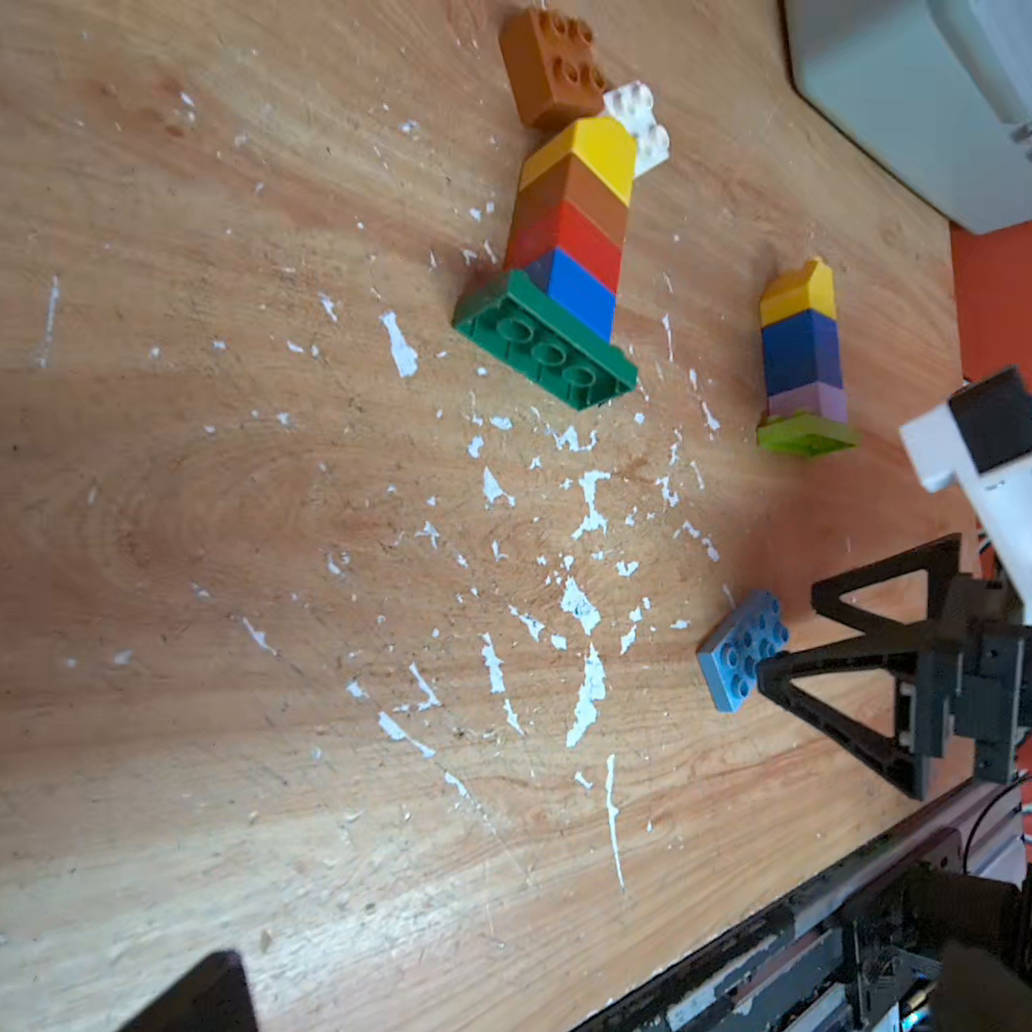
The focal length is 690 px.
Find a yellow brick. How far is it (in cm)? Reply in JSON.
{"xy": [593, 138], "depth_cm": 25.8}
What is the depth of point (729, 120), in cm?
38.6
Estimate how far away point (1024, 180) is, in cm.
58.8
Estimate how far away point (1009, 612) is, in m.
0.276
